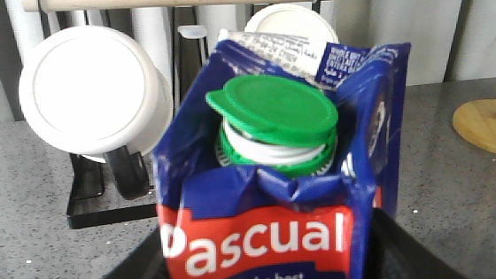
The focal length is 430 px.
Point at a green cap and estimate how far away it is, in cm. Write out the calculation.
Pixel: (272, 106)
Opposite edges: (213, 91), (334, 127)
Apparent size = sqrt((334 - 213)^2 + (127 - 91)^2) = 126 px
Actual size ≈ 2.8 cm
Depth = focal length * actual size / apparent size = 430 * 2.8 / 126 = 9.6 cm
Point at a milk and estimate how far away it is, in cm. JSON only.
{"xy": [283, 201], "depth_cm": 8.7}
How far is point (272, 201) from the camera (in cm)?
8.9
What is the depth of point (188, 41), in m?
0.336
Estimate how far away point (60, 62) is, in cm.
28.1
